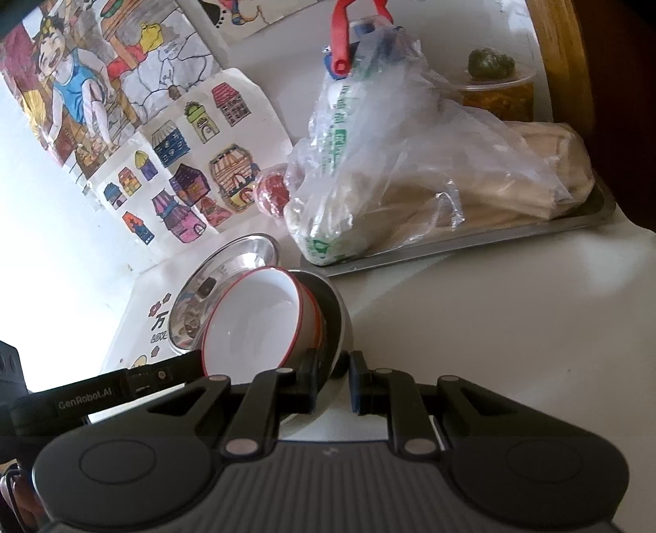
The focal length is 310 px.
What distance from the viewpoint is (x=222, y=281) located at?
363 millimetres

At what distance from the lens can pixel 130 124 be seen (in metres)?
0.347

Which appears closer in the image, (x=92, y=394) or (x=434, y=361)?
(x=92, y=394)

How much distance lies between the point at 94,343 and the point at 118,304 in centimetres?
39.3

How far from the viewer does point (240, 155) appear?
1.333ft

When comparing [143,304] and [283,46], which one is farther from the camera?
[143,304]

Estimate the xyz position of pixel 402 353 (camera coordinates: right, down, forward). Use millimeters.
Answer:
(50, 49, 205)

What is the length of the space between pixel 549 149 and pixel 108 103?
56.8 centimetres

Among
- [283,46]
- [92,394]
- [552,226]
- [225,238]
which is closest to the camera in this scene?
[92,394]

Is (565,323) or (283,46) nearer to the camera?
(565,323)

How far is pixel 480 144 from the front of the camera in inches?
7.77

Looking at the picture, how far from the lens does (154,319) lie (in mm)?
427

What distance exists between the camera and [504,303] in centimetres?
18.6

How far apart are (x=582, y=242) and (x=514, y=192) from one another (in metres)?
0.070

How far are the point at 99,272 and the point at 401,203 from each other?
2.404ft

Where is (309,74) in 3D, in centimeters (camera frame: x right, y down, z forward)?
(-2.8, -26.9, 31.9)

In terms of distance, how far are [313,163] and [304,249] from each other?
0.280 ft

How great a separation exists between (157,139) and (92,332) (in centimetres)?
81.5

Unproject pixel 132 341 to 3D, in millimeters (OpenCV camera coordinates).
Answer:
(-338, 97, 424)

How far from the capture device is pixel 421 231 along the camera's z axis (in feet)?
0.771

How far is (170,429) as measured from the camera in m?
0.055

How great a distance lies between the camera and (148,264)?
1.876ft

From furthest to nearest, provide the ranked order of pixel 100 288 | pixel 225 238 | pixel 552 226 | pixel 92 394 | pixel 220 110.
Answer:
pixel 100 288 → pixel 225 238 → pixel 220 110 → pixel 552 226 → pixel 92 394
